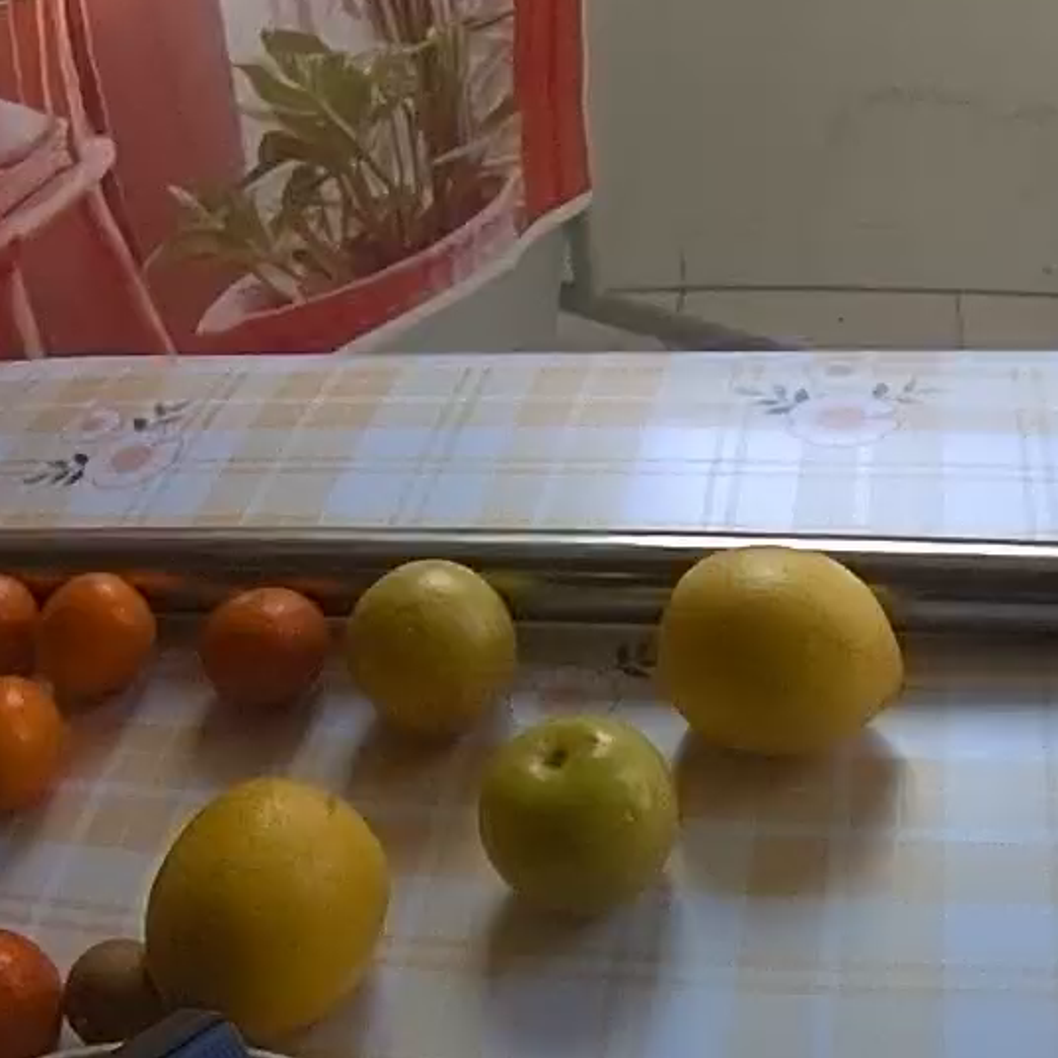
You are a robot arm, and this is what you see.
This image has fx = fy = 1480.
right or left: where does the yellow-green fruit near 770,642 have to go to get to the green apple?
left
Would the robot find the green apple too wide for its fingers, which open to 1 inch? Yes or no?
Yes
Is the width of the yellow-green fruit near 770,642 small enough for fingers that open to 5 inches? Yes or no?
Yes
